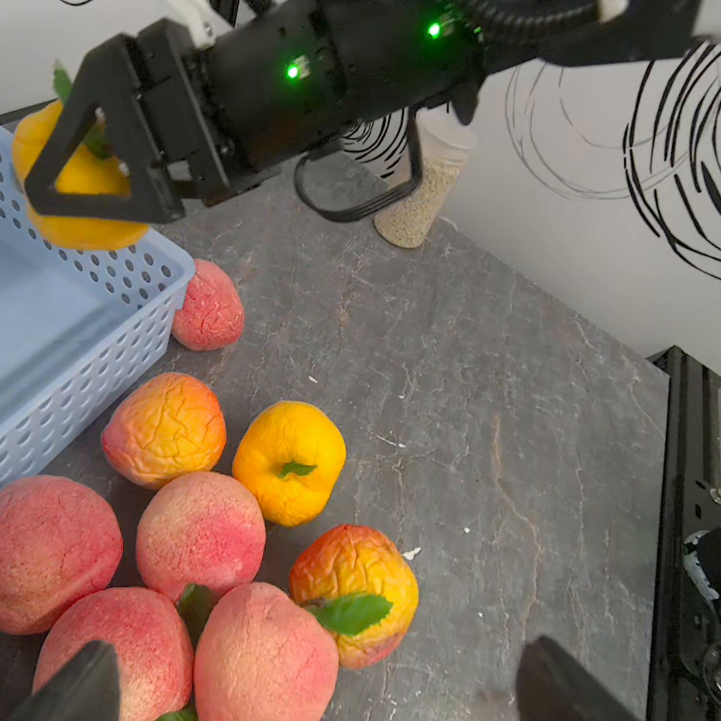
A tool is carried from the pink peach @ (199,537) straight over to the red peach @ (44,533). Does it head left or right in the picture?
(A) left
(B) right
A
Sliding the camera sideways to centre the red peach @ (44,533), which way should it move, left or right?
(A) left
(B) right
A
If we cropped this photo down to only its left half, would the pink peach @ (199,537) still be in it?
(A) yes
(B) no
A
